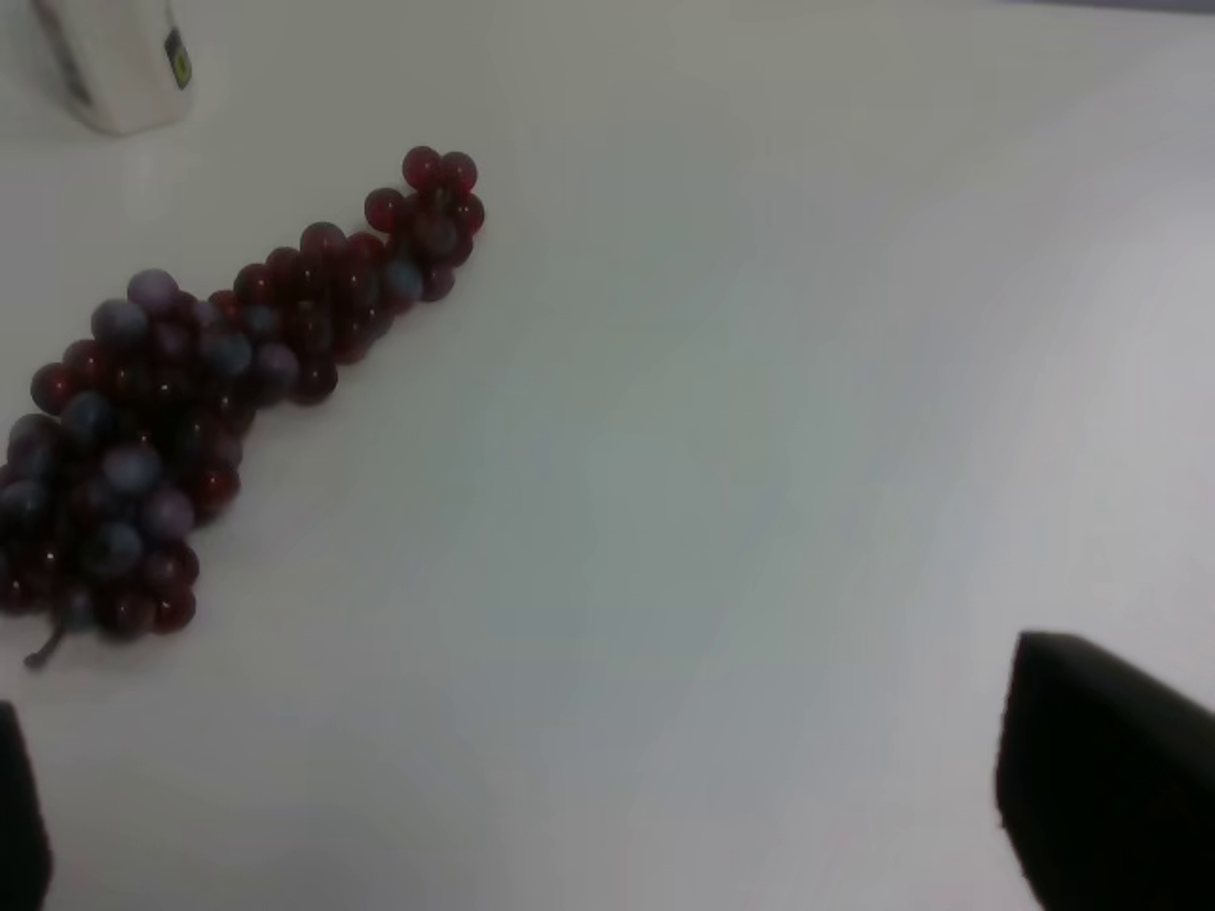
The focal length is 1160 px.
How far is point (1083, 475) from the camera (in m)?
0.438
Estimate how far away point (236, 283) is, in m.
0.445
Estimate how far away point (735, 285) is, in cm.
49.2
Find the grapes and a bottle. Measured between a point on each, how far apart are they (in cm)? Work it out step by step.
Grapes: pixel (209, 399), depth ≈ 40.6 cm
Bottle: pixel (112, 67), depth ≈ 51.3 cm
Offset in the image plane ≈ 17.1 cm
Depth offset = 51.3 - 40.6 = 10.7 cm
Straight-line distance = sqrt(offset in the image plane^2 + depth offset^2) = sqrt(17.1^2 + 10.7^2) = 20.2 cm
